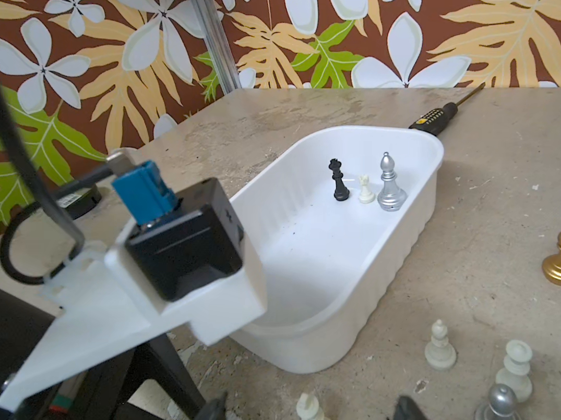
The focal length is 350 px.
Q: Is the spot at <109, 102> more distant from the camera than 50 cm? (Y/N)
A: Y.
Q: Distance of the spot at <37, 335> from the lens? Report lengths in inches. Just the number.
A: 5.7
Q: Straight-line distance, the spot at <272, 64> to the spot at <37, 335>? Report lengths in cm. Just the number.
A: 77.3
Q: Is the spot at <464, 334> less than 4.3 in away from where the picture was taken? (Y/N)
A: N.
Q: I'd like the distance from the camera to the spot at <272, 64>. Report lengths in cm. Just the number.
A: 82.5
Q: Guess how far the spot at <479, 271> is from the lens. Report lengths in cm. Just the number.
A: 27.0
